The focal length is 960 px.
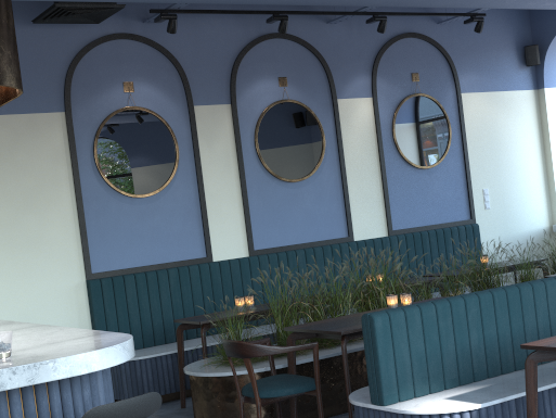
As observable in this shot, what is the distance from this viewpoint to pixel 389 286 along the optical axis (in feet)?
26.7

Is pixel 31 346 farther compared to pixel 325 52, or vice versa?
pixel 325 52

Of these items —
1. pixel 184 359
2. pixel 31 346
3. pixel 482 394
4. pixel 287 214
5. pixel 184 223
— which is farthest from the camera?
pixel 287 214

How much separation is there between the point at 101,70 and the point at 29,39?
694 mm

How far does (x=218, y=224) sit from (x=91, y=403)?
5522mm

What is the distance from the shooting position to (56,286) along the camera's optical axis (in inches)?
338

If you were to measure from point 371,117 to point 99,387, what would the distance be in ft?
22.8

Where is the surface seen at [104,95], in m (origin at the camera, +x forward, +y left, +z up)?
(8.95, 1.60, 1.05)

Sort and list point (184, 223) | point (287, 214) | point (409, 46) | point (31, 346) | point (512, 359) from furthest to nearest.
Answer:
point (409, 46) → point (287, 214) → point (184, 223) → point (512, 359) → point (31, 346)

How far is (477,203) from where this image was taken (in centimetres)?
1130

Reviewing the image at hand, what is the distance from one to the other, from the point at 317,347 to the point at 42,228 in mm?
3524

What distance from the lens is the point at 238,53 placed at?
383 inches

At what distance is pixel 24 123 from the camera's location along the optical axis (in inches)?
336

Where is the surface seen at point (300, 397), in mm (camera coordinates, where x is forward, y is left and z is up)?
(6923, -165, -1368)

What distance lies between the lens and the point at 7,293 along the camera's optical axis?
8.35 metres

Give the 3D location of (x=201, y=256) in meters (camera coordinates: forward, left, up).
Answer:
(9.35, 0.75, -0.47)

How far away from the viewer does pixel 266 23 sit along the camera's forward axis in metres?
9.92

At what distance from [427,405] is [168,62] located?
5.28 m

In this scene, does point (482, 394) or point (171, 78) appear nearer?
point (482, 394)

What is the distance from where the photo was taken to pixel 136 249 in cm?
900

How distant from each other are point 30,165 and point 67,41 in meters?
1.19

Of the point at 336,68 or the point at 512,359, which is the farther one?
the point at 336,68

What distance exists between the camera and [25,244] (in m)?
8.46
